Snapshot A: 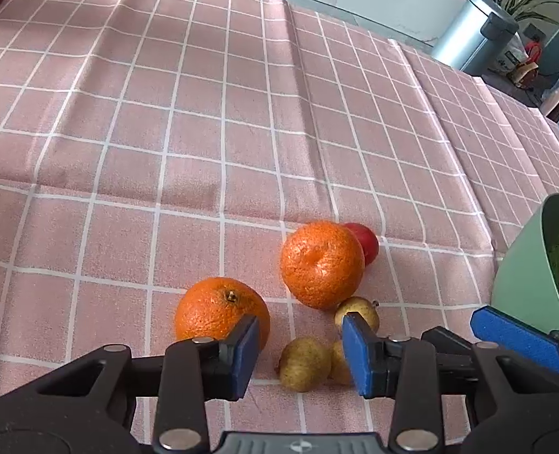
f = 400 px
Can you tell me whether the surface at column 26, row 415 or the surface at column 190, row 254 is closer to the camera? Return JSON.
{"value": "surface at column 26, row 415"}
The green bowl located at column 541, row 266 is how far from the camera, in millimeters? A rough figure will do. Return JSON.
{"value_mm": 205}
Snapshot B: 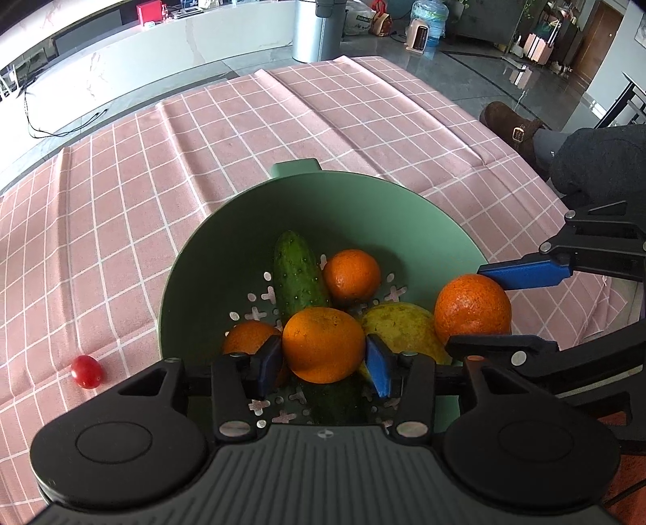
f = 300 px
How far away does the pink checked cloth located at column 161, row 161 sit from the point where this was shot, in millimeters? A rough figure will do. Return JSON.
{"value_mm": 289}
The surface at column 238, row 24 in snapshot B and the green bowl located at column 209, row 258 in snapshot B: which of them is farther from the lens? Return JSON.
{"value": "surface at column 238, row 24 in snapshot B"}
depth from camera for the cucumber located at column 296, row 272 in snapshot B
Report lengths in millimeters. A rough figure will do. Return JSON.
{"value_mm": 191}
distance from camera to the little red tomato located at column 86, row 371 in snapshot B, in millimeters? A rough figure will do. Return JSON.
{"value_mm": 161}
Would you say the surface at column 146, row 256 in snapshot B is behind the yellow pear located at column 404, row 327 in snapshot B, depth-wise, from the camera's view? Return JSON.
{"value": true}
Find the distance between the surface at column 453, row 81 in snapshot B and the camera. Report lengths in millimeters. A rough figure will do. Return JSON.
{"value_mm": 1389}
